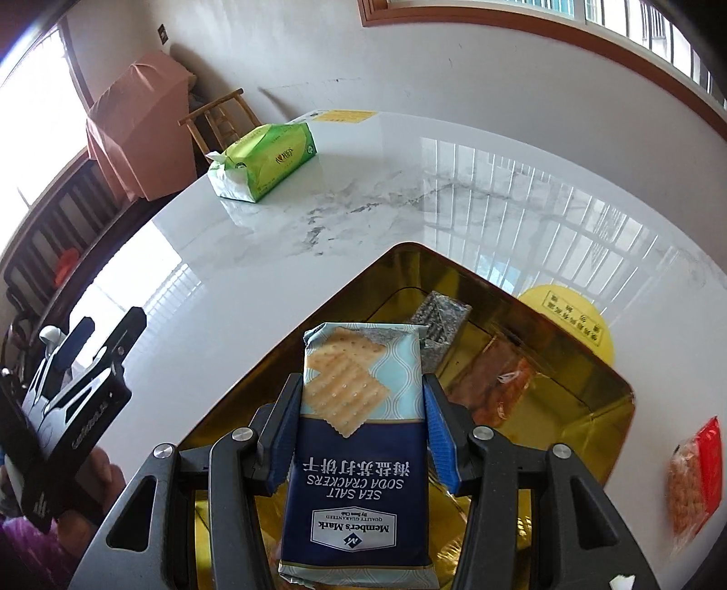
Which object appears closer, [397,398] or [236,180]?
[397,398]

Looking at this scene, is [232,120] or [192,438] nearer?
[192,438]

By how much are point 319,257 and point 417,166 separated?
182 mm

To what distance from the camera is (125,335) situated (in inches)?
4.95

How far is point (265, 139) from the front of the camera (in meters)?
0.308

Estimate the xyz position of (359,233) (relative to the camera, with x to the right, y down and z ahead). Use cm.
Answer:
(-0.3, -7.1, 25.8)

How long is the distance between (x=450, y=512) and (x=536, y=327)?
11.4 centimetres

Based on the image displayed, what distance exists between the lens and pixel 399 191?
0.287m

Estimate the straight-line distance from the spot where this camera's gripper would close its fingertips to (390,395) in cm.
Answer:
3.0

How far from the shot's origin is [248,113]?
116.7cm

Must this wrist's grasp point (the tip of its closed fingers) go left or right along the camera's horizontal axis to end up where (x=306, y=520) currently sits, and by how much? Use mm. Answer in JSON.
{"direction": "left", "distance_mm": 19}

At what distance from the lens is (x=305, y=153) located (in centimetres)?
35.2

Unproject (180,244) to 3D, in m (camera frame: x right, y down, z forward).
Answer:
(-0.246, -0.087, 0.312)

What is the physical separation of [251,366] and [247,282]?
0.087 metres

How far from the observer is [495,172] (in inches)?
11.42

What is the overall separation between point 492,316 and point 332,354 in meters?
0.099

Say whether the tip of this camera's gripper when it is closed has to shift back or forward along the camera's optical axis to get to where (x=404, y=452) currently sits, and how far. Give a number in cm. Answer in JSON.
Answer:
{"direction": "back", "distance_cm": 4.3}

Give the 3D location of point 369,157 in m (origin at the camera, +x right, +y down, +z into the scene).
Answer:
(0.010, -0.209, 0.345)

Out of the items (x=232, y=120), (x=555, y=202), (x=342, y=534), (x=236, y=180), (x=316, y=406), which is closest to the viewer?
(x=342, y=534)

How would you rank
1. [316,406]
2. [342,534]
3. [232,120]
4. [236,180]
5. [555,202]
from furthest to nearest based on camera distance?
1. [232,120]
2. [236,180]
3. [555,202]
4. [316,406]
5. [342,534]

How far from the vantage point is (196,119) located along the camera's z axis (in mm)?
1067

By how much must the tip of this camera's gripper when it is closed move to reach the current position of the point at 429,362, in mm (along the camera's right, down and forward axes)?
(34, -8, 11)

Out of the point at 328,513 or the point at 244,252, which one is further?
the point at 244,252

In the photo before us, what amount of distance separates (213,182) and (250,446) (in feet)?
1.277

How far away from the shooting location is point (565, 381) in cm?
13.6

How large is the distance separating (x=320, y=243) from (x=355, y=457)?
0.691 feet

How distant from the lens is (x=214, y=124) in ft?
3.718
